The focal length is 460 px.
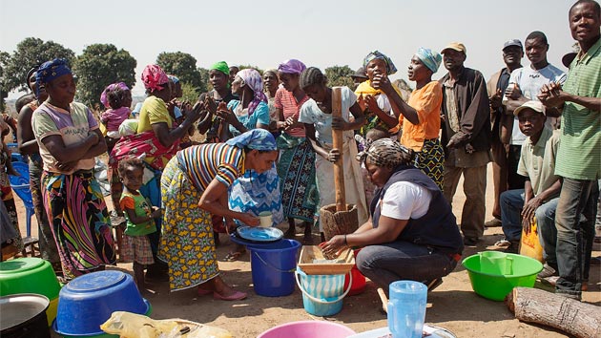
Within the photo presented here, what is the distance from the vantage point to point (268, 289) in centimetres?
392

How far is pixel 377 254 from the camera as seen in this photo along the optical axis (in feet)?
10.8

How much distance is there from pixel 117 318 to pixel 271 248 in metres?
1.54

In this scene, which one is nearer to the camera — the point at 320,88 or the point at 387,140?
the point at 387,140

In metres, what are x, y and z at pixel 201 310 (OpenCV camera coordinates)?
(-0.80, 1.15, 3.72)

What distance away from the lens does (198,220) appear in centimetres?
374

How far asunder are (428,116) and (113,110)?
12.5 feet

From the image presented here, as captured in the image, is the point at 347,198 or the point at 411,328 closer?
the point at 411,328

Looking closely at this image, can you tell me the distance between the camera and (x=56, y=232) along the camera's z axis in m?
3.52

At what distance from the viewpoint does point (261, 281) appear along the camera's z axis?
3910 millimetres

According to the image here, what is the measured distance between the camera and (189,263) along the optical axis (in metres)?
3.73

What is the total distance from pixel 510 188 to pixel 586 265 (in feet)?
5.74

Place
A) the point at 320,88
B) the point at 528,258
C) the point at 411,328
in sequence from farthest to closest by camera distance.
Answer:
the point at 320,88 > the point at 528,258 > the point at 411,328

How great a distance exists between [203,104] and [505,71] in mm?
3684

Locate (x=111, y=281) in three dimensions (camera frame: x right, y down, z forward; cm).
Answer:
(-119, 70, 286)

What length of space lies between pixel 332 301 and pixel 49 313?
1995 mm

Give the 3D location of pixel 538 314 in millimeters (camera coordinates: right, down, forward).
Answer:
(1654, 1011, 3178)

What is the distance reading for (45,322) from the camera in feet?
8.68

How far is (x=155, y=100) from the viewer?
4352 mm

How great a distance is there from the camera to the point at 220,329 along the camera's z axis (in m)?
2.46

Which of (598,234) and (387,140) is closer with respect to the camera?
(387,140)

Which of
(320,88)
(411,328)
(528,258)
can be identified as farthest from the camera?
(320,88)

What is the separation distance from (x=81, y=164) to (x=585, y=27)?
152 inches
